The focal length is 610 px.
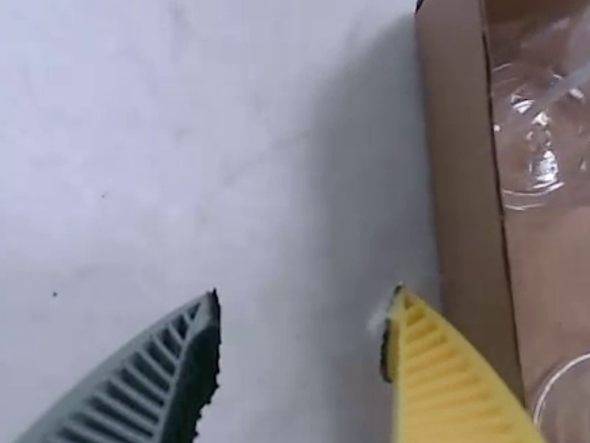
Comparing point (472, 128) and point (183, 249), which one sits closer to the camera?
point (472, 128)

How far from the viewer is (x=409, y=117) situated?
0.171 meters

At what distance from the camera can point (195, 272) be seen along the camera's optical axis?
16.5cm

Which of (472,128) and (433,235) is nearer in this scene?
(472,128)

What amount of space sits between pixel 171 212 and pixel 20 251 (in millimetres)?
41

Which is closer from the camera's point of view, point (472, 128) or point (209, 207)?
point (472, 128)

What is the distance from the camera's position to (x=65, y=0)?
0.164 meters

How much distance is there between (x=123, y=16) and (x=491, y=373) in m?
0.128

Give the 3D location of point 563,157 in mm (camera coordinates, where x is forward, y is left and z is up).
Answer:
(169, -71, 17)

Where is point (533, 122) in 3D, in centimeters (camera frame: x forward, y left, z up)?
(16.9, -6.4, 2.6)

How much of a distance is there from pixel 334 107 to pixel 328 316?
57 millimetres

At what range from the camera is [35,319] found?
0.161m

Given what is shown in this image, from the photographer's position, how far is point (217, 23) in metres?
0.168

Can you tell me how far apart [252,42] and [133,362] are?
9.7 cm

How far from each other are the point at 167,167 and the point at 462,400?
0.325ft

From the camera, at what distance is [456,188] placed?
0.473 feet

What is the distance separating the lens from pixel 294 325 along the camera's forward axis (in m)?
0.167

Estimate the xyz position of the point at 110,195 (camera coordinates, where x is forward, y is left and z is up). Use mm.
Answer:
(164, 50, 7)

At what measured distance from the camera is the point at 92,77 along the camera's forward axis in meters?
0.164

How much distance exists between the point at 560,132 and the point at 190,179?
10.0 cm

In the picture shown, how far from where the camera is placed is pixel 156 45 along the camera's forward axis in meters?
0.166
